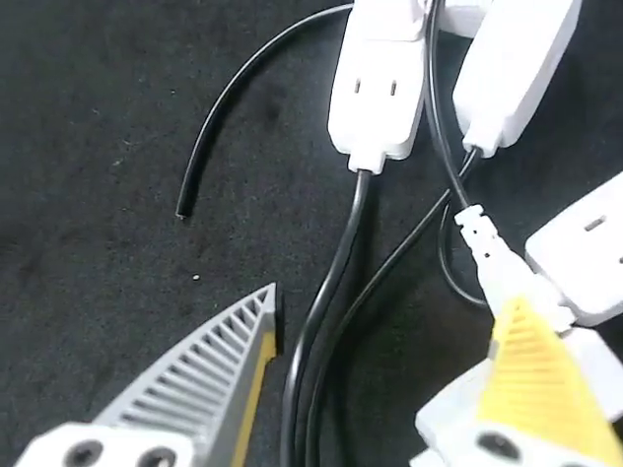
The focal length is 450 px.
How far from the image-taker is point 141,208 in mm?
181

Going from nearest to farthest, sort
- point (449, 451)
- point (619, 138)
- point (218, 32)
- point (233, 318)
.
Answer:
1. point (449, 451)
2. point (233, 318)
3. point (619, 138)
4. point (218, 32)

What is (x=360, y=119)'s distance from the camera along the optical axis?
0.493 feet

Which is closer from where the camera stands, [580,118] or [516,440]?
[516,440]

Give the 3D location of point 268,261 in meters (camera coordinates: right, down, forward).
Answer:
(-0.016, 0.010, 0.165)

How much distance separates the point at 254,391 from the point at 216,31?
15.7 centimetres

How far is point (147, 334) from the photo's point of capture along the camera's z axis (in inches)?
6.62

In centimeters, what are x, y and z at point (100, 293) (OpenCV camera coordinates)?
(-8.3, 2.4, 17.6)

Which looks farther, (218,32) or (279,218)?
(218,32)

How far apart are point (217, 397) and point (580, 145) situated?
140 mm

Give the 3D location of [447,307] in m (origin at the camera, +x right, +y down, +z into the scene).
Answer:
(0.045, 0.024, 0.149)

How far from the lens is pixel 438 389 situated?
14.4cm

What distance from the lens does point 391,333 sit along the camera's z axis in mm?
151

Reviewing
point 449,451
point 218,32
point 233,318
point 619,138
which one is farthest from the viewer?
point 218,32

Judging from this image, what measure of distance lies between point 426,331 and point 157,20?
6.96 inches

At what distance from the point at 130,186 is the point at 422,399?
0.451 ft

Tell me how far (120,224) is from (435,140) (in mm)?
126

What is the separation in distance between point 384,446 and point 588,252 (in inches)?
3.26

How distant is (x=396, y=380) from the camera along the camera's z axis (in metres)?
0.147

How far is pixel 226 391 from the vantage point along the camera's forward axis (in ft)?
0.294

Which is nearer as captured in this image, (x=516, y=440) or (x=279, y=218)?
(x=516, y=440)

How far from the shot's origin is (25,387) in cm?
17.3

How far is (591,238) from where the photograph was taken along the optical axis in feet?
0.395
